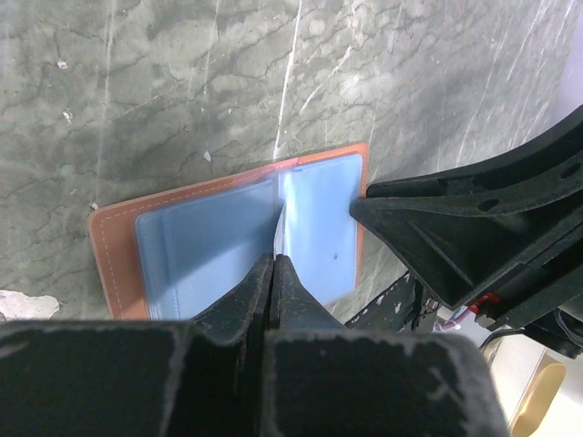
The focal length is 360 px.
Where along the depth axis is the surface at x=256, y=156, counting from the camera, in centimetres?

About 16.7 centimetres

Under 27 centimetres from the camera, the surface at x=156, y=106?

Yes

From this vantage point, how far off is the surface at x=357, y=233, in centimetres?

About 24.3 centimetres

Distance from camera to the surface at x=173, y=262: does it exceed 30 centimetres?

No

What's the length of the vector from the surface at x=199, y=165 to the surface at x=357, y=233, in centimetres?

About 13.0 centimetres

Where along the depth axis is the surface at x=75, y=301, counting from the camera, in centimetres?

About 13.2 centimetres

